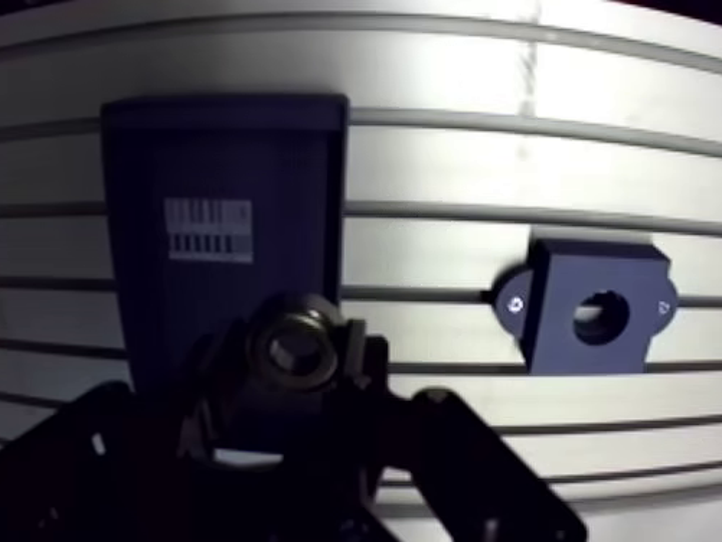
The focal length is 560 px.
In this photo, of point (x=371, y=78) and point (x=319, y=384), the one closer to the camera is point (x=319, y=384).
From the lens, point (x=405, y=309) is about 13 inches away.
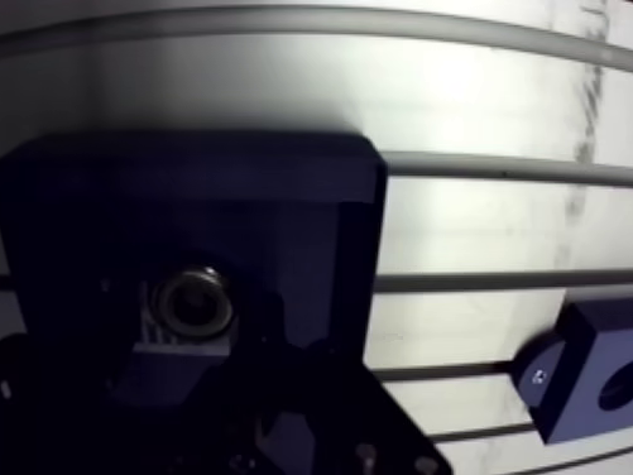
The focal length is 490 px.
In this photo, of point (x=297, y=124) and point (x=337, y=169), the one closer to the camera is point (x=337, y=169).
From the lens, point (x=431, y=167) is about 7 inches away.
